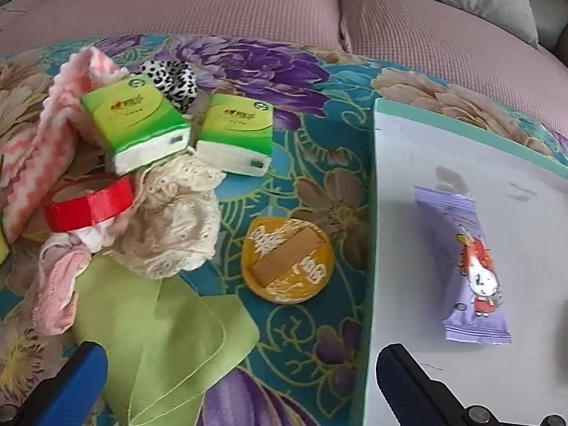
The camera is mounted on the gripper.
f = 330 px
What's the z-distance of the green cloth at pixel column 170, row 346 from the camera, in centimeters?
Depth: 15.9 centimeters.

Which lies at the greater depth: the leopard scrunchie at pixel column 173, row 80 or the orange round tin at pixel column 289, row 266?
The leopard scrunchie, by depth.

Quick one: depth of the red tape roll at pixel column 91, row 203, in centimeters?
About 14.6 centimeters.

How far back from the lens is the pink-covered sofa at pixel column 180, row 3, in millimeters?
I'd say 377 millimeters.

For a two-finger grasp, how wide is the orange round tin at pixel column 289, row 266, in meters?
Around 0.050 meters across.

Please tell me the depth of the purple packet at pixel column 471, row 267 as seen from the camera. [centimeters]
I'd say 14.2 centimeters.

